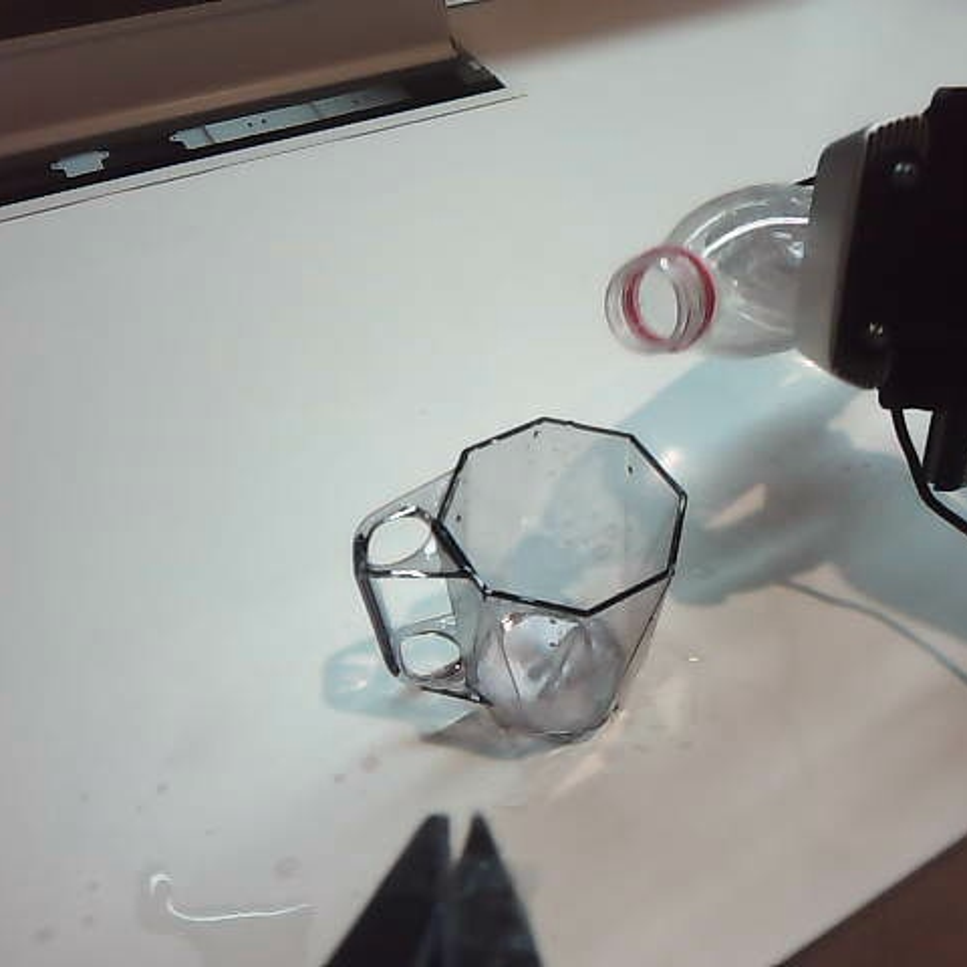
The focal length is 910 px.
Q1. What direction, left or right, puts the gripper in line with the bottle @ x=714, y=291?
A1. right

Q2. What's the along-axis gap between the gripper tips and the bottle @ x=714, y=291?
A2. ~8.5in

